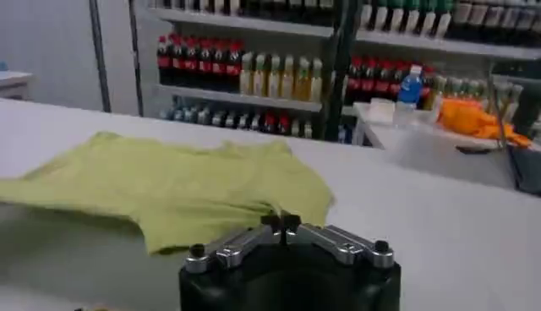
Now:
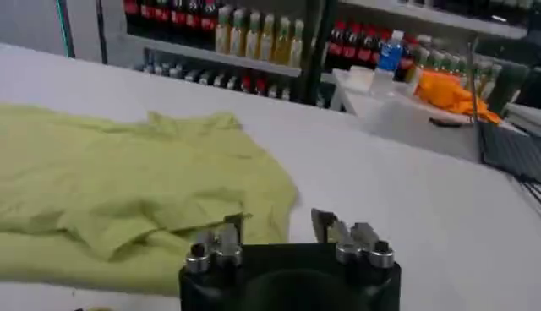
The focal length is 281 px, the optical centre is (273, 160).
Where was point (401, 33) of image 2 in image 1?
[420, 68]
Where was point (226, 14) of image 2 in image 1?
[249, 60]
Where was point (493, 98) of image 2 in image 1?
[517, 118]
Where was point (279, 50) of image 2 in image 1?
[300, 88]
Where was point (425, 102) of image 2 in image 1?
[449, 130]
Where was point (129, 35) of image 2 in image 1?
[162, 85]
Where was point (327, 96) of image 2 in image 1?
[348, 127]
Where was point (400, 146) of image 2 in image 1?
[431, 178]
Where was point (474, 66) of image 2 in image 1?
[493, 88]
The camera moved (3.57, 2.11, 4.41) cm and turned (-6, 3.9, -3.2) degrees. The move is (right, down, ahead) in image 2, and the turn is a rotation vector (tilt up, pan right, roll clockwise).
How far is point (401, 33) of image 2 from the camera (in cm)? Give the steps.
Match in image 1: (420, 68)
Lens distortion: small
Without the rotation = (420, 68) rotated by (6, -3.9, 3.2) degrees = (407, 46)
Shift in y = 46 − 33 = 13 px
Pixels from centre = 46 − 160 = -114 px
Depth = (focal length × move down − pixels from centre × move ahead) ÷ shift = (281 × 2.11 − (-114) × 4.41) ÷ 13 = (592.91 − (-502.74)) ÷ 13 = 1095.65 ÷ 13 = 84.3 cm
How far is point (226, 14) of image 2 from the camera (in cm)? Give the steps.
Match in image 1: (249, 60)
Lens distortion: small
Without the rotation = (249, 60) rotated by (6, -3.9, 3.2) degrees = (235, 23)
Shift in x = 235 − 226 = 9 px, too small to triangulate
Depth by eye ≈ 130.7 cm
